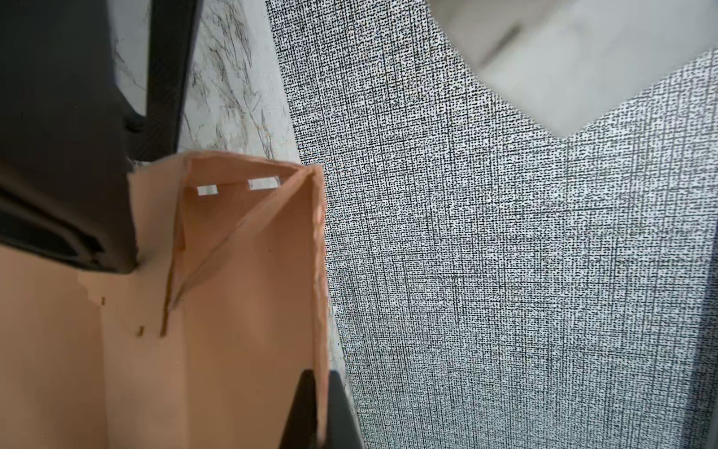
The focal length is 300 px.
[request] In this picture, how far from the camera is the spot at pixel 374,88, in centimetres? Just the number.
[reply] 38.7
[request] Which one's nearer, the spot at pixel 389,2 or the spot at pixel 666,446?
[reply] spot at pixel 389,2
[request] Ranking the spot at pixel 418,427 and the spot at pixel 377,132 by distance from the camera, which comes out farther?
[reply] spot at pixel 418,427
[request] How much distance separates the camera from the spot at pixel 445,117, in centimetres? Just the number.
[reply] 38.6
[request] What is the depth value of the spot at pixel 426,152, in centimetres? Just the number.
[reply] 40.4
[request] Straight-line distance, the spot at pixel 418,427 to the spot at pixel 374,88, in centimetres? Just the number.
[reply] 54.5
